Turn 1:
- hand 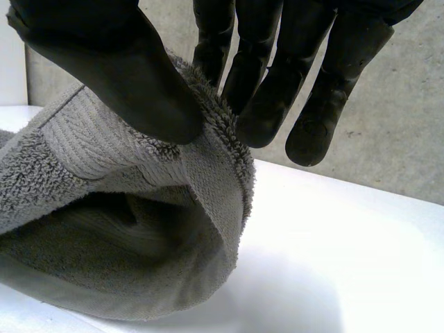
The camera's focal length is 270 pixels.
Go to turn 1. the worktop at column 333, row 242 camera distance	33cm
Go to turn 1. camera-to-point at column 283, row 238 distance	33cm
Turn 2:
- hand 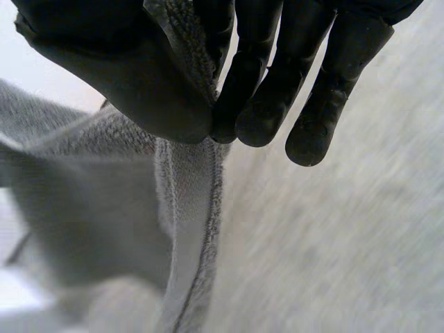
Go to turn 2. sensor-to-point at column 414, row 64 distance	59cm
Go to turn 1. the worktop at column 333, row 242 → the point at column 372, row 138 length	35cm
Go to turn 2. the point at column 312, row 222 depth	55cm
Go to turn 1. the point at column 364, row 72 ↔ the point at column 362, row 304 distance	48cm
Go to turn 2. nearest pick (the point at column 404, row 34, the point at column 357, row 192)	The point at column 357, row 192
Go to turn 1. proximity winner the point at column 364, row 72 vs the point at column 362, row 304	The point at column 362, row 304
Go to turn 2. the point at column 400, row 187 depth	51cm
